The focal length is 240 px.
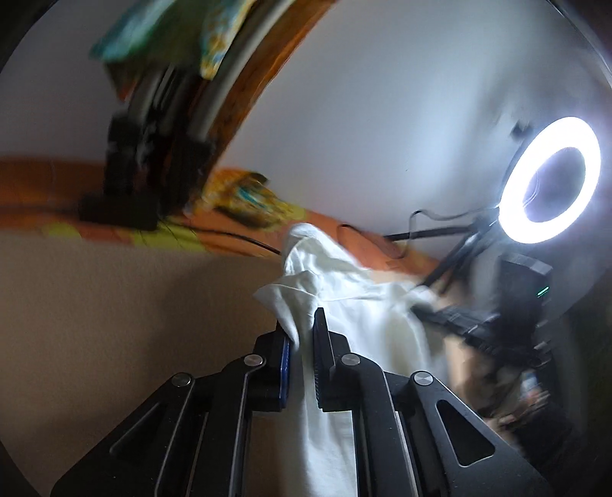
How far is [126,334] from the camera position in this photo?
9.3 centimetres

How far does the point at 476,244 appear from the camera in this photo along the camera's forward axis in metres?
0.309

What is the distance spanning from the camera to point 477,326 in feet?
0.622

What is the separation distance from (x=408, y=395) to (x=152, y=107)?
179mm

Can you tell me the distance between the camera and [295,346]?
3.97 inches

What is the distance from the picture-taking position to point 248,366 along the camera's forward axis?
7.5 cm

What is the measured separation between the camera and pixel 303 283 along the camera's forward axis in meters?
0.139

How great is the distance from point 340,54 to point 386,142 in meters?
0.121

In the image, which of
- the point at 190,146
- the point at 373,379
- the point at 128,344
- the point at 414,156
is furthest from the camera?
the point at 414,156

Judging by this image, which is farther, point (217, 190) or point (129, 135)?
point (217, 190)

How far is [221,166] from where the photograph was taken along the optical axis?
196 millimetres

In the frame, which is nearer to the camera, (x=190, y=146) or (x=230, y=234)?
(x=190, y=146)

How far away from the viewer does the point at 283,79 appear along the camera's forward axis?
14.8 cm

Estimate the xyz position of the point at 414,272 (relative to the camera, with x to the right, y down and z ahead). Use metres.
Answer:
(0.201, 0.036, 0.384)

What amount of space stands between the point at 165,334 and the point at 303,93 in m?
0.203

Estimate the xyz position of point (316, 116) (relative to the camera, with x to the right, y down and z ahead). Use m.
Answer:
(0.013, -0.123, 0.187)

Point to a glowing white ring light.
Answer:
(551, 180)

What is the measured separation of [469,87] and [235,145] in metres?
0.287
